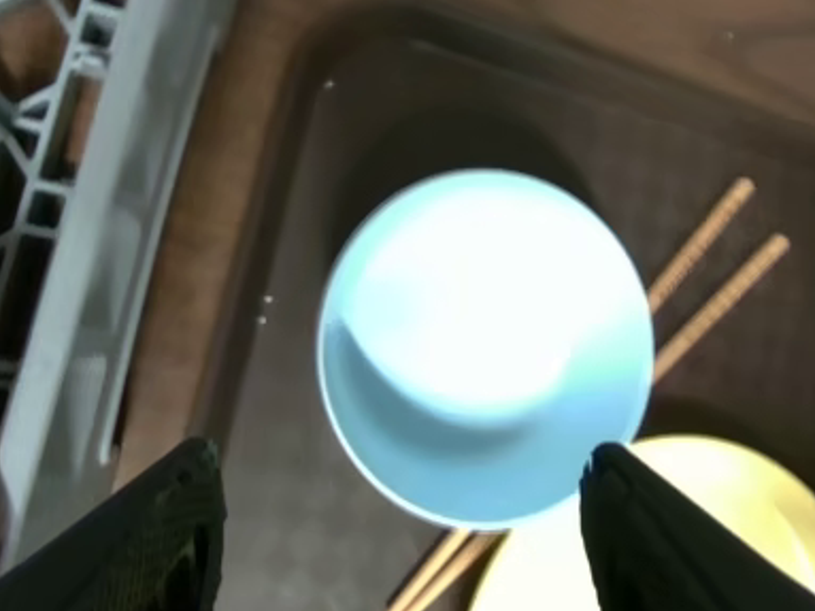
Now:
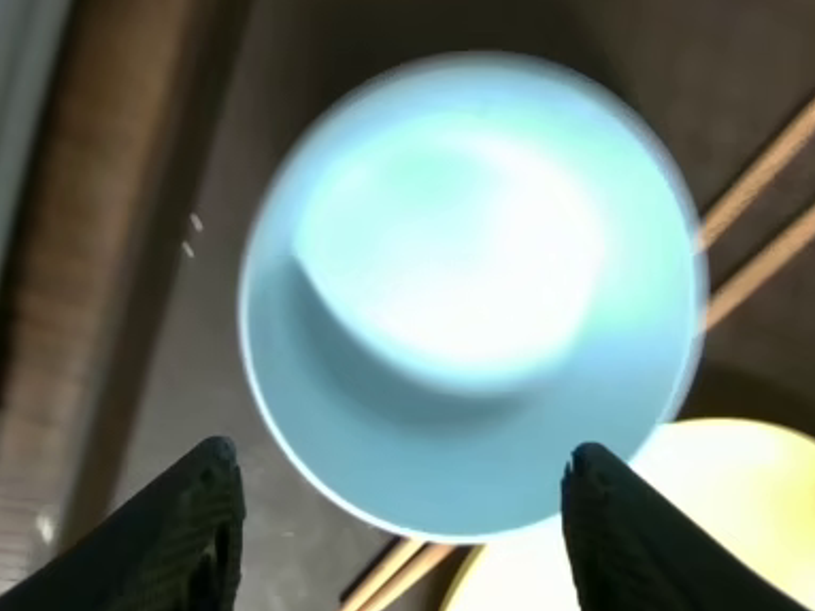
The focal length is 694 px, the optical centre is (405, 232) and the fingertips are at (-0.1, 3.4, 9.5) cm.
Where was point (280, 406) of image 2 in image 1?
[351, 434]
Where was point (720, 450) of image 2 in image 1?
[684, 462]
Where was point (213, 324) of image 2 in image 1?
[285, 376]
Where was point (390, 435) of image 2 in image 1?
[423, 459]
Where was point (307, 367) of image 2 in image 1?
[360, 409]
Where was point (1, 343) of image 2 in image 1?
[127, 395]
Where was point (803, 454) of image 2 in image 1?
[751, 464]
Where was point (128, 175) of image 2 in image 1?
[219, 263]
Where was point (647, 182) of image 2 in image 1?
[604, 255]
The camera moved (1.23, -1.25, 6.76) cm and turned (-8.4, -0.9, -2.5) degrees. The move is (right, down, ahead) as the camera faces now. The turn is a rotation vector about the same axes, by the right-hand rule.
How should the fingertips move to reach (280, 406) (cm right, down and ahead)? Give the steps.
Match in image 1: (351, 434)
Lens distortion: small
Without the rotation = (351, 434) rotated by (8.4, 0.9, 2.5) degrees = (357, 325)
Disparity in y = 325 − 406 = -81 px
Pixels from centre = 325 − 232 = 93 px
Depth = (focal length × move down − pixels from centre × move ahead) ÷ disparity = (694 × (-1.25) − 93 × 6.76) ÷ (-81) = (-867.5 − 628.68) ÷ (-81) = -1496.18 ÷ (-81) = 18.5 cm
Right of the camera = (x − centre x) × depth ÷ focal length = (280 − 405) × 18.5 ÷ 694 = -3.3 cm
Down from the camera = (y − centre y) × depth ÷ focal length = (406 − 232) × 18.5 ÷ 694 = 4.6 cm
From the fingertips = (right, down, depth) − fingertips = (-3.3, 4.6, 18.5) − (-0.1, 3.4, 9.5) = (-3.2, 1.2, 9.0) cm
Between the fingers? no
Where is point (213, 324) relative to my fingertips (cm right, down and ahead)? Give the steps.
Match in image 1: (285, 376)
Lens distortion: small
Without the rotation = (285, 376) rotated by (8.4, 0.9, 2.5) degrees = (295, 267)
Disparity in x = 295 − 213 = 82 px
Pixels from centre = 295 − 405 = -110 px
Depth = (focal length × move right − pixels from centre × move ahead) ÷ disparity = (694 × 1.23 − (-110) × 6.76) ÷ 82 = (853.62 − (-743.6)) ÷ 82 = 1597.22 ÷ 82 = 19.5 cm
Right of the camera = (x − centre x) × depth ÷ focal length = (213 − 405) × 19.5 ÷ 694 = -5.4 cm
Down from the camera = (y − centre y) × depth ÷ focal length = (324 − 232) × 19.5 ÷ 694 = 2.6 cm
From the fingertips = (right, down, depth) − fingertips = (-5.4, 2.6, 19.5) − (-0.1, 3.4, 9.5) = (-5.3, -0.8, 10.0) cm
Between the fingers? no
